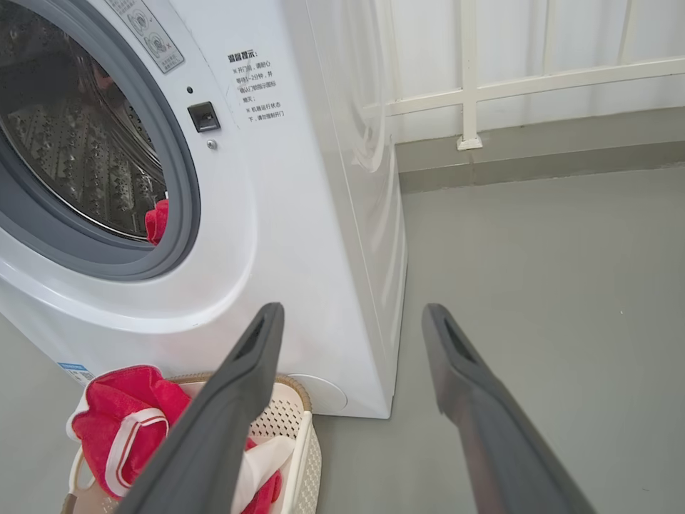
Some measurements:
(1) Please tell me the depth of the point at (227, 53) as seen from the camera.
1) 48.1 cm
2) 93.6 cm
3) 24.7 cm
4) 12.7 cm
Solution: 3) 24.7 cm
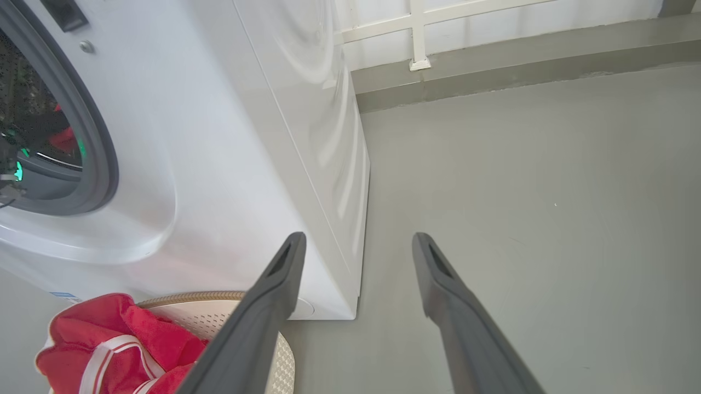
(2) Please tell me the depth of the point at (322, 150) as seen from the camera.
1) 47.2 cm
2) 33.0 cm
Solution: 2) 33.0 cm
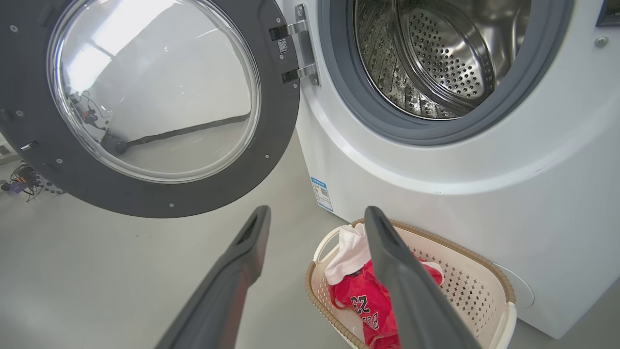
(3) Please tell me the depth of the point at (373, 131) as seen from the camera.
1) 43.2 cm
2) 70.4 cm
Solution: 1) 43.2 cm
